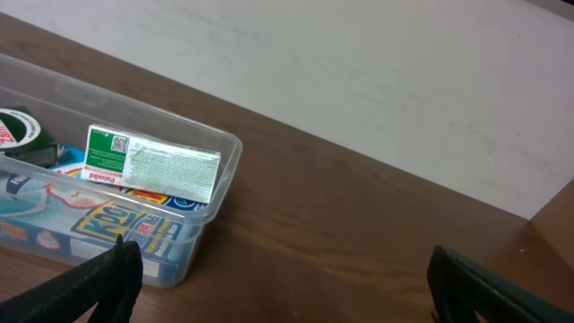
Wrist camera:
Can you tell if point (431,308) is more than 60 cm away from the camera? no
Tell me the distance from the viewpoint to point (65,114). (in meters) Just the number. 0.288
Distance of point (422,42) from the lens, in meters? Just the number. 0.514
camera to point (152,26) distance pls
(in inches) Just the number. 22.1
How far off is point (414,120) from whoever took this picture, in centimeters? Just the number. 58.2
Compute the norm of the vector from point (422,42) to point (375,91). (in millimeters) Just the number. 115
